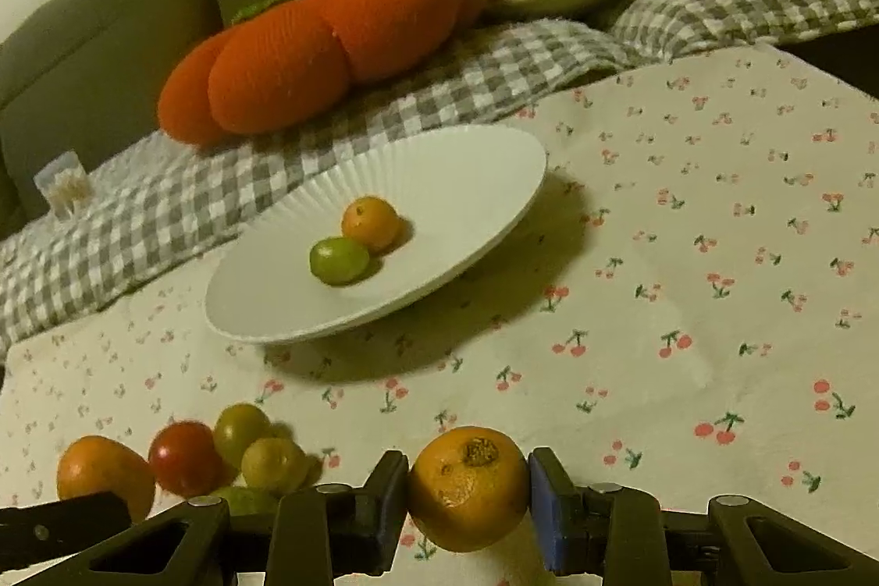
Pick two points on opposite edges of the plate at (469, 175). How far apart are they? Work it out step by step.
Real span: about 20.7 cm
Edges: (204, 319), (544, 149)
Span in pixels = sqrt((544 - 204)^2 + (319 - 149)^2) = 380 px
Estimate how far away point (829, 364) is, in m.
0.18
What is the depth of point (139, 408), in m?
0.33
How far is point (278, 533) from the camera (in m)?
0.08
